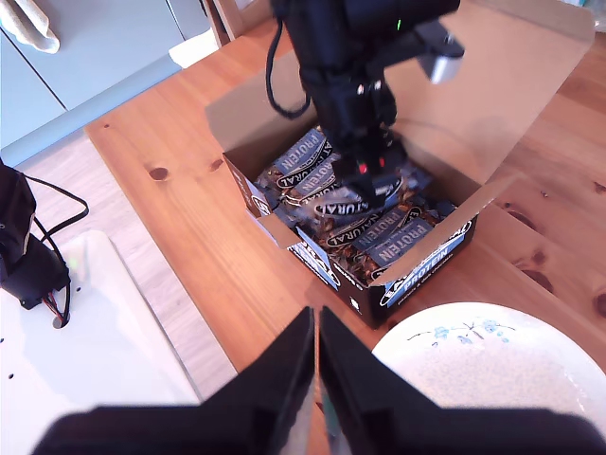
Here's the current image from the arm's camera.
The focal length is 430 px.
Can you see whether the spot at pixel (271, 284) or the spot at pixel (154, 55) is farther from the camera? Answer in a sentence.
Seen from the camera, of the spot at pixel (271, 284) and the spot at pixel (154, 55) the further one is the spot at pixel (154, 55).
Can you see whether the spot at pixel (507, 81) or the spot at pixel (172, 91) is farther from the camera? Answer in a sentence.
Seen from the camera, of the spot at pixel (507, 81) and the spot at pixel (172, 91) the further one is the spot at pixel (172, 91).
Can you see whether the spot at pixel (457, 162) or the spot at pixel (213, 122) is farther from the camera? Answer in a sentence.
Seen from the camera, of the spot at pixel (457, 162) and the spot at pixel (213, 122) the further one is the spot at pixel (213, 122).
